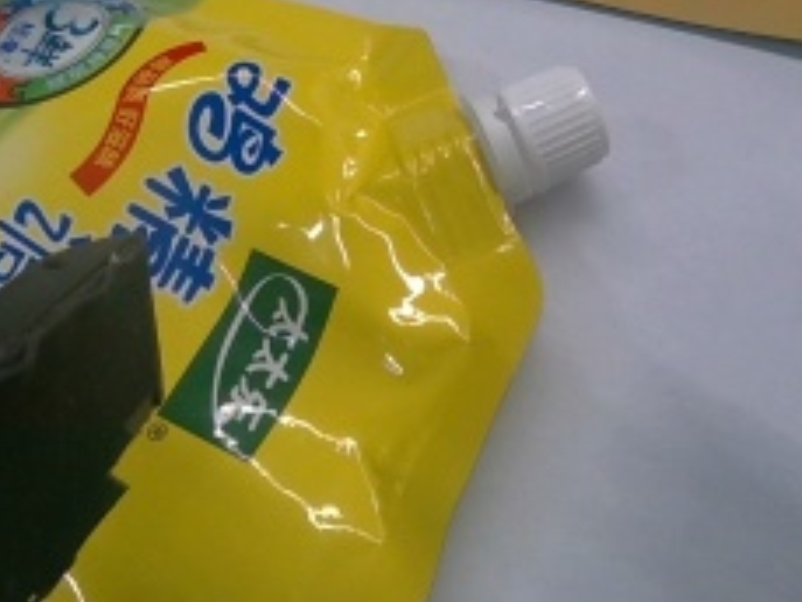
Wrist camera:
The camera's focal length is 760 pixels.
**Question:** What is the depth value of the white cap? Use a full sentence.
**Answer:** The white cap lies at roughly 130 millimeters from the camera.

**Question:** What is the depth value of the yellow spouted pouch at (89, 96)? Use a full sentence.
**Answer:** The yellow spouted pouch at (89, 96) lies at roughly 151 millimeters from the camera.

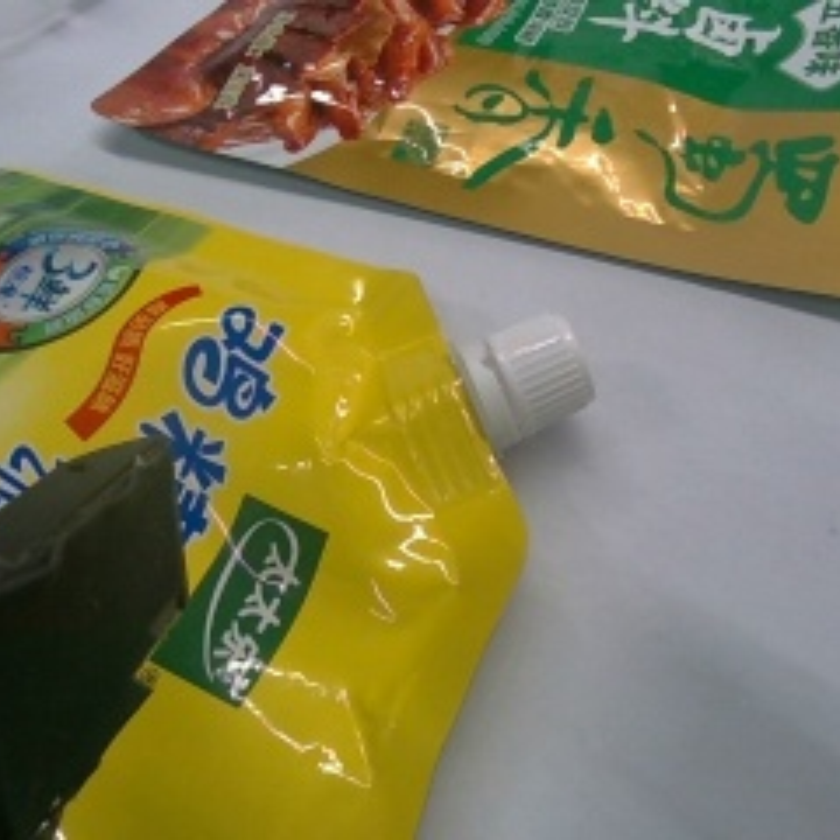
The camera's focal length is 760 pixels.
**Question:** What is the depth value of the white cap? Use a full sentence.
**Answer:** The white cap lies at roughly 134 millimeters from the camera.

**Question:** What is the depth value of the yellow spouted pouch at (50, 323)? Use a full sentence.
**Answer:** The yellow spouted pouch at (50, 323) lies at roughly 157 millimeters from the camera.

